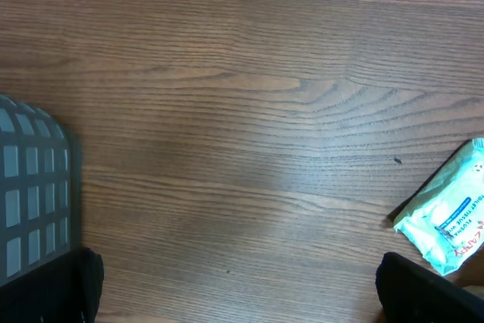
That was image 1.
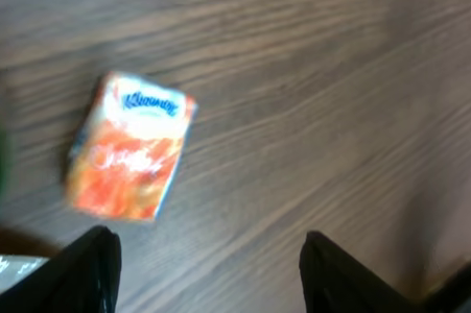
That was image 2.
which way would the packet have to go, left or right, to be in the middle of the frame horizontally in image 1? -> left
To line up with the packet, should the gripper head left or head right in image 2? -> left
